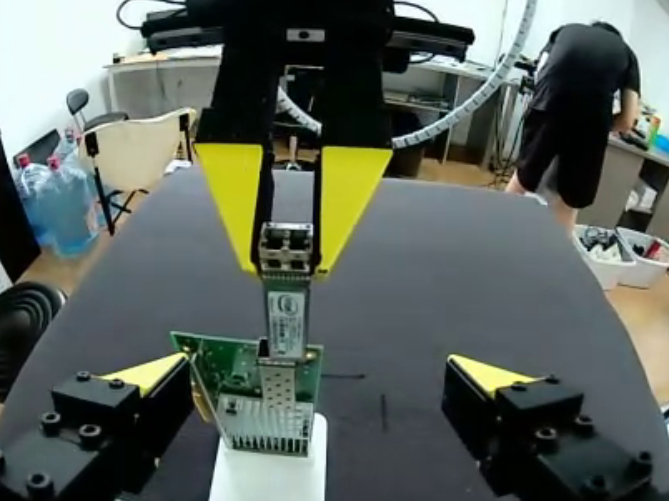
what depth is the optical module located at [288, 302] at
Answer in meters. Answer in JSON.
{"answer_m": 0.126}
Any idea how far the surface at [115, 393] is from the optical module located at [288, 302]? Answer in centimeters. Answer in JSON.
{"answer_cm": 7.0}
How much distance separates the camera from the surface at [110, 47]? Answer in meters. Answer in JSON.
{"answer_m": 1.996}
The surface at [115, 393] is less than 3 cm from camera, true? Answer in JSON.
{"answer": false}
